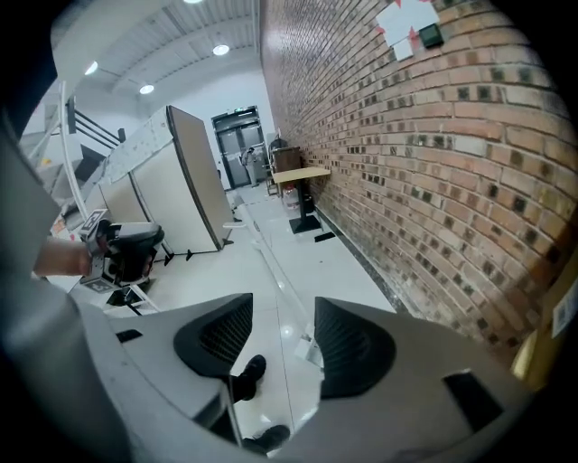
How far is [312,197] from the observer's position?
2.22 metres

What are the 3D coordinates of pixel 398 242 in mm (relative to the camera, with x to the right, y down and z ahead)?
(662, 72, 654)

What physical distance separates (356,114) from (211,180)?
1851mm

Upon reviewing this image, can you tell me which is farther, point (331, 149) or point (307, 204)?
point (307, 204)

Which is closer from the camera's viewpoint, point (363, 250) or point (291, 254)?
point (363, 250)

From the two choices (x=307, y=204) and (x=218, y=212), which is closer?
(x=218, y=212)

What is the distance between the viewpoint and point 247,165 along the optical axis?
16.252 feet

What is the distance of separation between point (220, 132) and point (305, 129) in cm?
496.8

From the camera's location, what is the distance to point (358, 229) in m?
1.07

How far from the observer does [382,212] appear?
2.454 ft

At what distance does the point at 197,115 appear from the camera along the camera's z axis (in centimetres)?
398.2

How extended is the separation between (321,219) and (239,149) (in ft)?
16.78

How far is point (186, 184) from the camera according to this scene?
4.073 feet

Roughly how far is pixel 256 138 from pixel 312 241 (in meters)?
5.40

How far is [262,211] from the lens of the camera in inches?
105.70

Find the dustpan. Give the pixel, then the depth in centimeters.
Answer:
(306,346), 60.9 centimeters

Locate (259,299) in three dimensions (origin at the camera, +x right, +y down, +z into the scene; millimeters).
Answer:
(-196, 553, 1011)

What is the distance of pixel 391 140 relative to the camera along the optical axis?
0.52m
